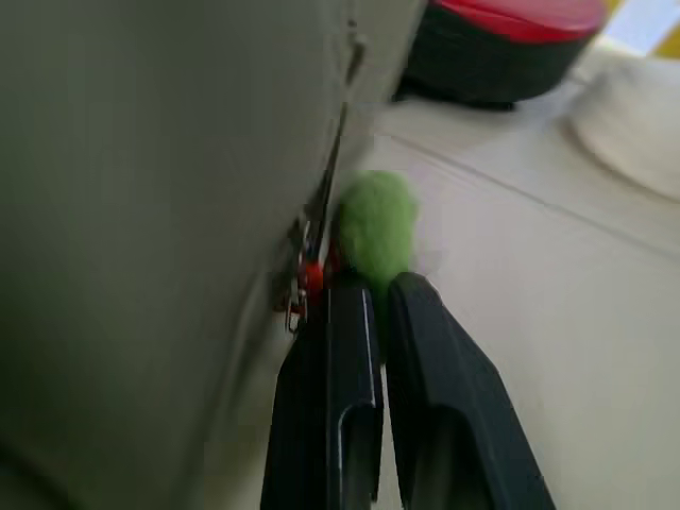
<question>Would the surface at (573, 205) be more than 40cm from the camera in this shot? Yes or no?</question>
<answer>No.</answer>
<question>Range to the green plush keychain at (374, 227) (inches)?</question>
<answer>3.5in.</answer>
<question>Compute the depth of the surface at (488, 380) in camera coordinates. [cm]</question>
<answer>6.3cm.</answer>
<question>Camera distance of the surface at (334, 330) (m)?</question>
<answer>0.070m.</answer>
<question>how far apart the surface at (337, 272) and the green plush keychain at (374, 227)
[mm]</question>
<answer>12mm.</answer>
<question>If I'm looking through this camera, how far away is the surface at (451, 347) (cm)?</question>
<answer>6.6cm.</answer>
